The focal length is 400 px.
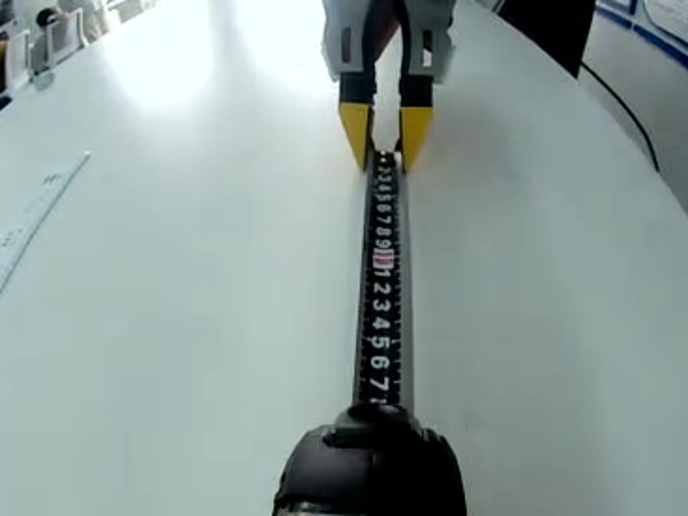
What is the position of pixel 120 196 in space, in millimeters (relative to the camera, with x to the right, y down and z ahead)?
(-181, -58, 287)

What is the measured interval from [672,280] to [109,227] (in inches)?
15.90

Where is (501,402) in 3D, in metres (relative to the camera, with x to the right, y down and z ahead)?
(0.071, 0.063, 0.160)

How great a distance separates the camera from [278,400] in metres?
0.17

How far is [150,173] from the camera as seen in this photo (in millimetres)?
304

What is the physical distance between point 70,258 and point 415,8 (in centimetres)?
29.0

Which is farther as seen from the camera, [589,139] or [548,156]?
[589,139]

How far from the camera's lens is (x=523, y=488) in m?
0.13

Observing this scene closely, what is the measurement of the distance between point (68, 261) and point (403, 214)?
0.24 metres

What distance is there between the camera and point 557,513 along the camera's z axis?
0.12 metres

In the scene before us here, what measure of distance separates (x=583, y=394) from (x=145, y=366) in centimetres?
22.0

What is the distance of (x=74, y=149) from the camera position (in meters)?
0.37

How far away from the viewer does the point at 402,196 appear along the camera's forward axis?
0.816 feet

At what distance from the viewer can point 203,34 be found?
2.157 feet

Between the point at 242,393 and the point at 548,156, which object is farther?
the point at 548,156

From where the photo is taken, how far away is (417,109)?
0.25 meters

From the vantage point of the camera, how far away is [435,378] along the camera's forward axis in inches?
6.72

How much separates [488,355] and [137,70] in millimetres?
669

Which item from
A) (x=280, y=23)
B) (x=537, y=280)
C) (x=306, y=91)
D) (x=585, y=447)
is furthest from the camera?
(x=280, y=23)

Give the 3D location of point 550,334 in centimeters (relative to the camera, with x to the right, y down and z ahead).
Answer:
(10.6, 3.6, 18.3)

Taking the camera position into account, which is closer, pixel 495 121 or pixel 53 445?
pixel 53 445

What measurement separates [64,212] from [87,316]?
0.14m

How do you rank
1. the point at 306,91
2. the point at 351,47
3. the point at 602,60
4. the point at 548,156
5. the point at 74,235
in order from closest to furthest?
the point at 351,47 < the point at 74,235 < the point at 548,156 < the point at 306,91 < the point at 602,60
